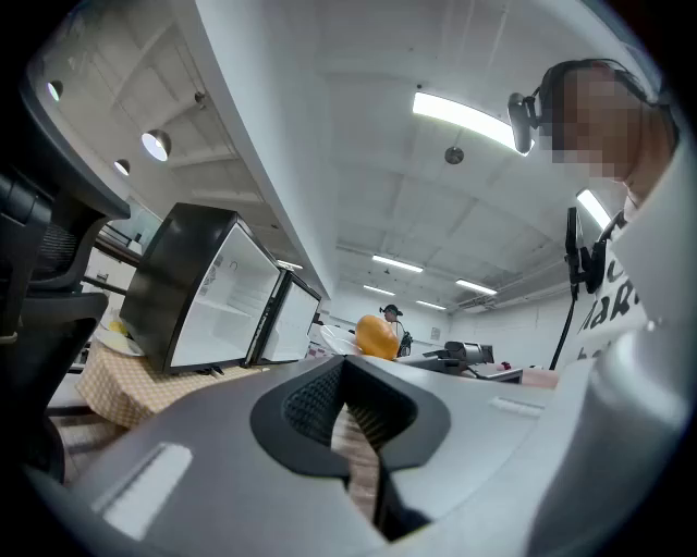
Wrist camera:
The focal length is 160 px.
> Find the depth of the spot at pixel (462, 348). In mm, please. Answer in JSON.
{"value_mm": 219}
> Ranking the spot at pixel (325, 400) and the spot at pixel (244, 405) by distance from the camera, which comes out farther? Answer in JSON.
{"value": "spot at pixel (325, 400)"}
> Tell me how far into the scene the spot at pixel (445, 388) sits, measured from the camera. In mm, please. Answer in JSON.
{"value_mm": 59}
> Which one is closer to the lens, the spot at pixel (449, 386) or the spot at pixel (352, 408), in this image? Answer in JSON.
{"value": "spot at pixel (449, 386)"}
